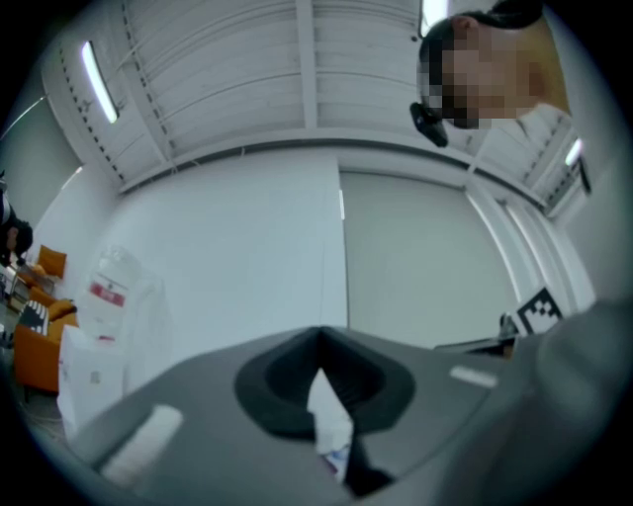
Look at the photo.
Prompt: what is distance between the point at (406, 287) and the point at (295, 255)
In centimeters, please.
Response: Approx. 60.7 cm

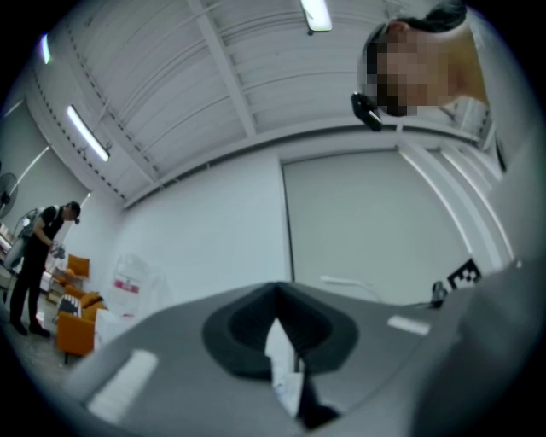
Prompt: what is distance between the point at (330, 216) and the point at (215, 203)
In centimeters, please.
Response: Approx. 97.4 cm

